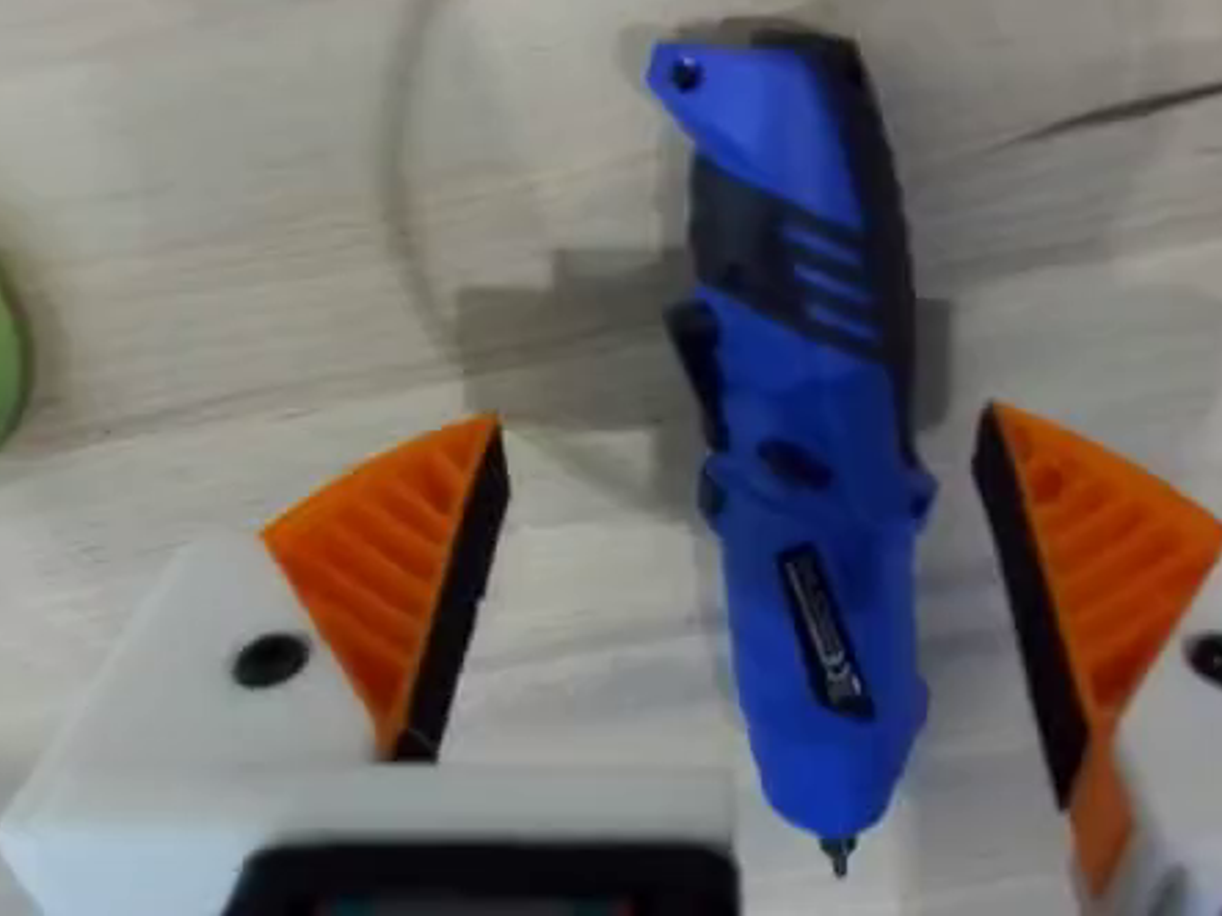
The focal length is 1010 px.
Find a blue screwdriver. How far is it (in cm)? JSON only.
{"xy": [795, 313], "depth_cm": 20.9}
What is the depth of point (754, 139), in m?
0.198
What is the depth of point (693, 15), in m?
0.224
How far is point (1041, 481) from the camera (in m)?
0.185
